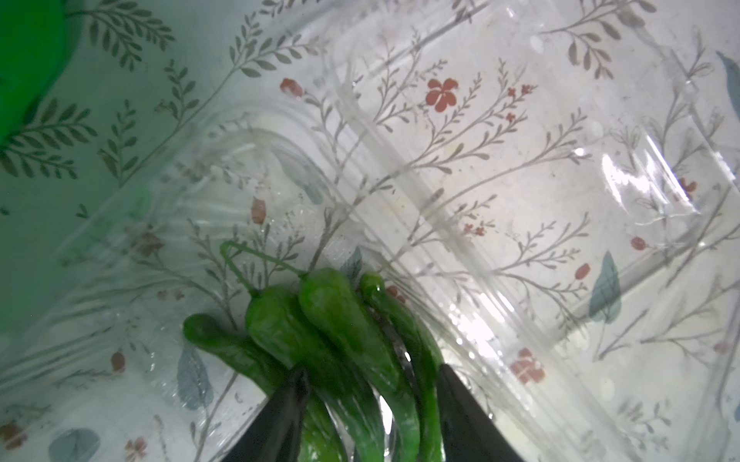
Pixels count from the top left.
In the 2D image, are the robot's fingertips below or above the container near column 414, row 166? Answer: The robot's fingertips appear below the container near column 414, row 166 in the 2D image.
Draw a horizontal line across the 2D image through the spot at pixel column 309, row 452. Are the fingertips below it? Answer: No.
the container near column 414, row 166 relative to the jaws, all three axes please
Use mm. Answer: Head 20mm to the right, 60mm up and 52mm forward.
